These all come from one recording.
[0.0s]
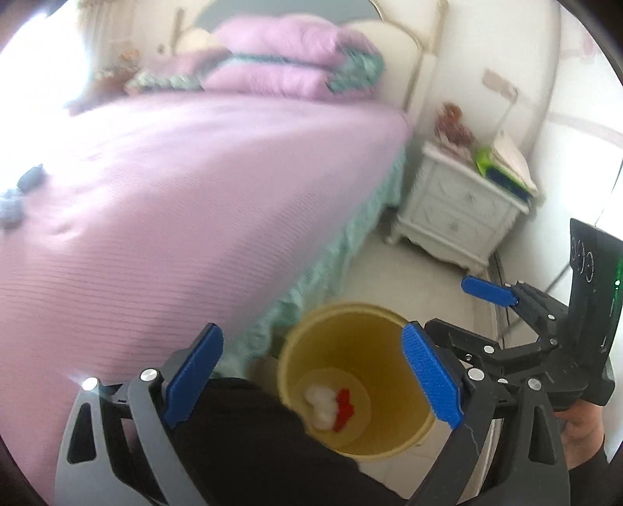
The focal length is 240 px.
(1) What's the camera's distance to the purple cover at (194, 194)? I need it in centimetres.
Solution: 18.0 centimeters
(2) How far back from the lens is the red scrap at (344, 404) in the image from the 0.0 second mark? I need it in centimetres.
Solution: 50.4 centimeters
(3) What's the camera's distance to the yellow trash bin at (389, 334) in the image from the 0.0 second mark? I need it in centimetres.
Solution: 44.8 centimeters
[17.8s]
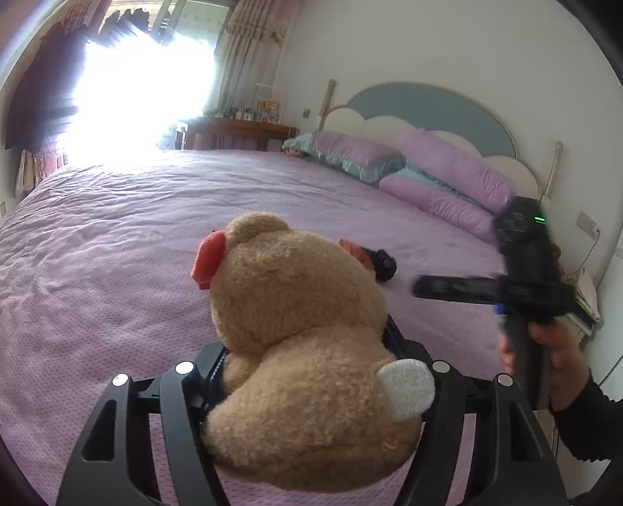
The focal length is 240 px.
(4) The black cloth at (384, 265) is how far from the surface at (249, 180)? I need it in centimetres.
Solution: 53.5 centimeters
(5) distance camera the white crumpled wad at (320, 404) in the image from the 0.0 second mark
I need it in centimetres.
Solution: 49.4 centimeters
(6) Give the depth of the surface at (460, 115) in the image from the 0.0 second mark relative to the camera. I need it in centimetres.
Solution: 73.4 centimeters
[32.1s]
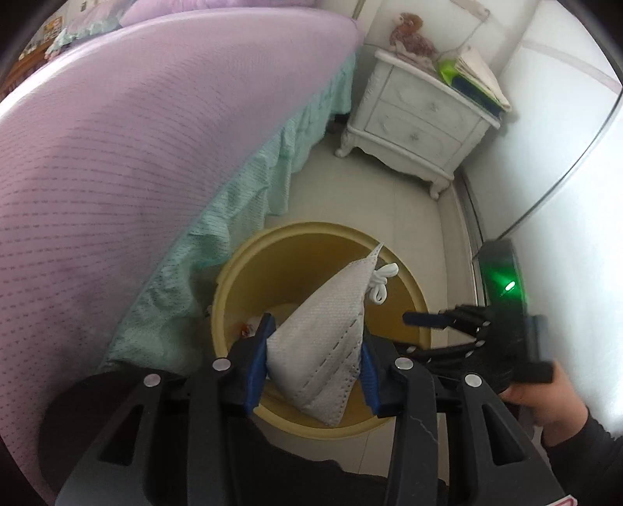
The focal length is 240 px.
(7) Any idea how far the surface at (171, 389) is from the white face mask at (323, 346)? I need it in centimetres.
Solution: 6.1 centimeters
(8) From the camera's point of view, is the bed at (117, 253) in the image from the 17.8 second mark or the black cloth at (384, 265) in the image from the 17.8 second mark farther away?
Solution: The black cloth
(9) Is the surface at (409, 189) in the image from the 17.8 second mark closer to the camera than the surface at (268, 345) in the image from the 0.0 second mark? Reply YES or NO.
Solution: NO
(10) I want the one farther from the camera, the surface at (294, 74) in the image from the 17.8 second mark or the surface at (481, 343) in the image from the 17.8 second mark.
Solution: The surface at (294, 74) in the image from the 17.8 second mark
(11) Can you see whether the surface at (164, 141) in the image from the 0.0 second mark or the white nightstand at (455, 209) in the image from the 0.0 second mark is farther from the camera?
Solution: The white nightstand at (455, 209) in the image from the 0.0 second mark
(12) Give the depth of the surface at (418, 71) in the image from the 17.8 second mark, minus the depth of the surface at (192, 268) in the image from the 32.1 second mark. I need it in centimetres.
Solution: 92.0 centimeters
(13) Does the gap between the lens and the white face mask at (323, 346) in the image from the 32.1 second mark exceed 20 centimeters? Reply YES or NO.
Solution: NO
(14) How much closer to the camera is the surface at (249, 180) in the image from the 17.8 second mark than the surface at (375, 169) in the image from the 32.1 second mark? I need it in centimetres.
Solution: 22.2 centimeters
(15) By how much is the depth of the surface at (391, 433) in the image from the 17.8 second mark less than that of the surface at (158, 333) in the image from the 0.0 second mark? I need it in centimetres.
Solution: 6.8 centimeters
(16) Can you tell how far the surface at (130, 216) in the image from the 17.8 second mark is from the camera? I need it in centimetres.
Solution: 33.4 centimeters
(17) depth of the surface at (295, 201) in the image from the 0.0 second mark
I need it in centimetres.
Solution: 24.0 centimeters
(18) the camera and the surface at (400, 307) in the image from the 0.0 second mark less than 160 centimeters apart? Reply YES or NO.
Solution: YES
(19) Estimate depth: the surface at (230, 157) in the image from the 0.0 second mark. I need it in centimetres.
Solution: 23.4 centimeters
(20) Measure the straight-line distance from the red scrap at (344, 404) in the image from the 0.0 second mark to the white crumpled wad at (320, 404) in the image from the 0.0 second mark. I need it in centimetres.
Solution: 6.1 centimeters
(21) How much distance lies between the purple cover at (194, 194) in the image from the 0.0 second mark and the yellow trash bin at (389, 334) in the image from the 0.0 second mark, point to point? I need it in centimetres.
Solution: 42.2 centimeters
